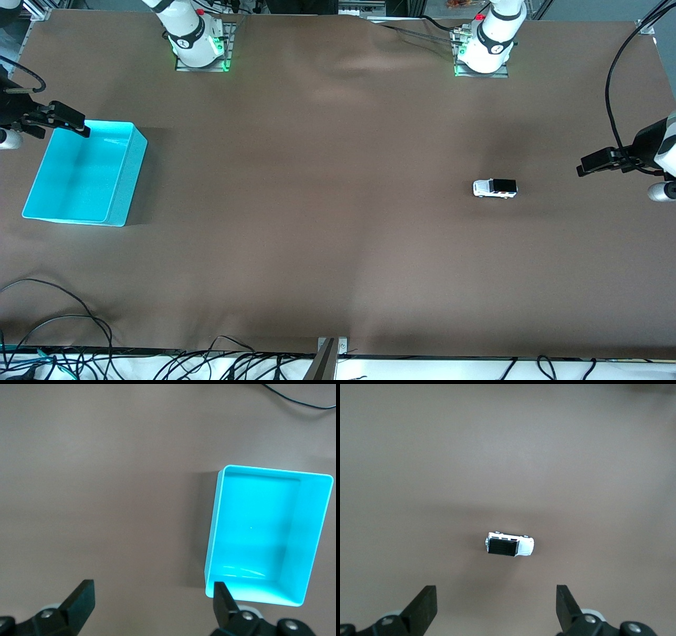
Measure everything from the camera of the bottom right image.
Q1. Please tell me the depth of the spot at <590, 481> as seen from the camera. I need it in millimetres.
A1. 548 mm.

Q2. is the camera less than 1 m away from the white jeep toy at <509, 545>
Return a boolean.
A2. true

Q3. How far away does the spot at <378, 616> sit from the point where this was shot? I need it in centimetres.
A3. Roughly 59.9 cm from the viewpoint.

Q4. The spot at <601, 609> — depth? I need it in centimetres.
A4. The spot at <601, 609> sits about 62.1 cm away.

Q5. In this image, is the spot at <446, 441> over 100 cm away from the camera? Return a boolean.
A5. false

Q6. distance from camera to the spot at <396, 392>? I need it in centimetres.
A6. I'd estimate 49.2 cm.

